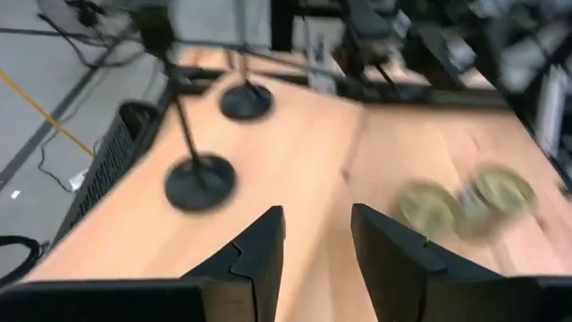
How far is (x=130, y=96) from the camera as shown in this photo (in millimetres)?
1784

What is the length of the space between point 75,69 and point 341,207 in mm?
2225

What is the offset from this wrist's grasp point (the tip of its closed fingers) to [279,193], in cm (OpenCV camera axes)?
(-1.9, 1.0, 17.7)

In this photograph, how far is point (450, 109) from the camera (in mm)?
631

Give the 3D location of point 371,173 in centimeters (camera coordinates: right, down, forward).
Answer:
(14.3, 1.7, 50.1)

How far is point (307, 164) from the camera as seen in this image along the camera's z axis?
0.313 metres

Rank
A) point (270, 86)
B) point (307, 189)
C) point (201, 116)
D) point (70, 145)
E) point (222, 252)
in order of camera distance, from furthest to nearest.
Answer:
point (70, 145), point (270, 86), point (201, 116), point (307, 189), point (222, 252)

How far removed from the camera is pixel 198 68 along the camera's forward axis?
2.013 feet

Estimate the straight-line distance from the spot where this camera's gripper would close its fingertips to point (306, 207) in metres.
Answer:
0.171

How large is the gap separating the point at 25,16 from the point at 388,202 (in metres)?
3.122

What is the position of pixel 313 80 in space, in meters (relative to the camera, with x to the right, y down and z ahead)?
(0.054, -0.181, 0.631)

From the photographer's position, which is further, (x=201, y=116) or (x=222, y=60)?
(x=222, y=60)

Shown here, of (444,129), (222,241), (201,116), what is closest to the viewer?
(222,241)

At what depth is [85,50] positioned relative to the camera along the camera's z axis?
2.053 m

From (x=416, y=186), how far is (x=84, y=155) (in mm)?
1664

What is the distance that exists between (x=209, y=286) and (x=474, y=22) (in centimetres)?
37.4

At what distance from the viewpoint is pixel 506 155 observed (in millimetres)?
554

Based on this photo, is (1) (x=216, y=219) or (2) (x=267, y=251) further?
(1) (x=216, y=219)

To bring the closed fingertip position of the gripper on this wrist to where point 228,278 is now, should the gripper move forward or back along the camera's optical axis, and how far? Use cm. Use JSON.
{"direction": "back", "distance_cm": 5.2}

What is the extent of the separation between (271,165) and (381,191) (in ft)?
0.804

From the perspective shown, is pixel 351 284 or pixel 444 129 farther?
pixel 444 129

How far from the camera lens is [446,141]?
56.6 centimetres

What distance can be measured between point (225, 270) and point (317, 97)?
0.353 metres

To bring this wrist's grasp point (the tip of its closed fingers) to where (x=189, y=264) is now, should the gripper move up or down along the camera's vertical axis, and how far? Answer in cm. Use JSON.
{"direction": "down", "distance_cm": 6.3}

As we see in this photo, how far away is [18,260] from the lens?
3.722 ft

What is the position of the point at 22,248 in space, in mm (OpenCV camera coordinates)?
(-1081, 343, 1166)

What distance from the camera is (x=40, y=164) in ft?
4.754
